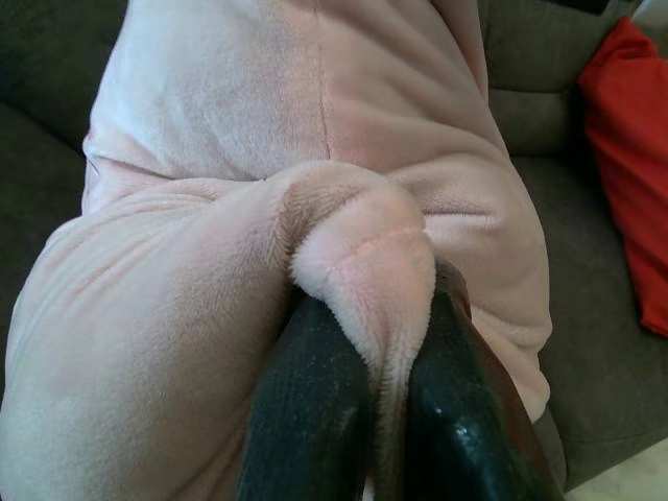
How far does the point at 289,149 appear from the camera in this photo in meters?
0.107

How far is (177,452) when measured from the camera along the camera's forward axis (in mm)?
75

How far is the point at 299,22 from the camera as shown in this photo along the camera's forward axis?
11.0 centimetres

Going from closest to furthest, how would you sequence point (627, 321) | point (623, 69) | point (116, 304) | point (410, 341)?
point (410, 341) < point (116, 304) < point (627, 321) < point (623, 69)

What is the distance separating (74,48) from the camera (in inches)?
17.21

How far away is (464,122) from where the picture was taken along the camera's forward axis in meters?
0.139

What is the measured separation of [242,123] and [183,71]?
0.93 inches

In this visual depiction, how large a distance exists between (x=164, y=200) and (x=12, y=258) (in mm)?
316

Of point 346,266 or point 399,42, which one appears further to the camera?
point 399,42

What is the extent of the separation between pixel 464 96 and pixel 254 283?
0.106 metres

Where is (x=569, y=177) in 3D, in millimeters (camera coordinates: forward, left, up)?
(827, -463, 135)

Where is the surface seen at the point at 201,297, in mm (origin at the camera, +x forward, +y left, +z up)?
(70, 22, -9)

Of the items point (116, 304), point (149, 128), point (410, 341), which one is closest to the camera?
point (410, 341)

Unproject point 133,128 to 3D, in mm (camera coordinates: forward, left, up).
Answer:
(142, 68, 40)

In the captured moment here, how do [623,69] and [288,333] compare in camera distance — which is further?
[623,69]

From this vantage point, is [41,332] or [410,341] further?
[41,332]

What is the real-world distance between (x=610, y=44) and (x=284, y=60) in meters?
0.934

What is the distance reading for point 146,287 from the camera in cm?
7.7

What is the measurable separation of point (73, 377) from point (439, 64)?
12.7cm

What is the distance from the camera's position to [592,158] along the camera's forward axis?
0.801 meters

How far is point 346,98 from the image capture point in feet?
0.367

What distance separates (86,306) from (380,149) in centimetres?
8.0

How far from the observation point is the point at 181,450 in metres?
0.075
